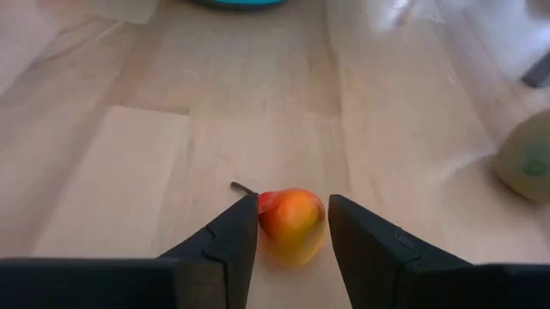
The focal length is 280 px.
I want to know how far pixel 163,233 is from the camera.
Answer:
roughly 11.8 cm
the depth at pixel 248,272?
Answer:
roughly 8.3 cm
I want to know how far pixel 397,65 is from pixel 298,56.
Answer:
roughly 8.5 cm
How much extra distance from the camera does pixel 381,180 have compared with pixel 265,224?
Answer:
roughly 4.9 cm
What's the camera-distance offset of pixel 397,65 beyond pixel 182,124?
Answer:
roughly 7.4 cm
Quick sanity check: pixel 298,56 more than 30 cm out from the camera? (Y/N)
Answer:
N
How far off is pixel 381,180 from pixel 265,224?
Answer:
roughly 8.1 cm
